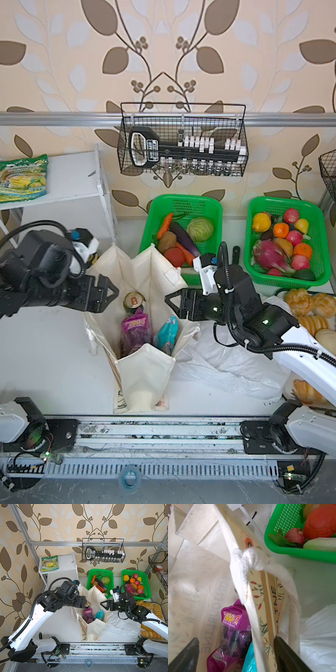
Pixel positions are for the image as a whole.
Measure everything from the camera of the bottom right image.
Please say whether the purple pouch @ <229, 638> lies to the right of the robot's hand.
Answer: Nope
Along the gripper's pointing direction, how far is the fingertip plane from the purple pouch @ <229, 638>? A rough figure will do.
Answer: The fingertips would come level with the purple pouch @ <229, 638> after a forward move of 0.10 m.
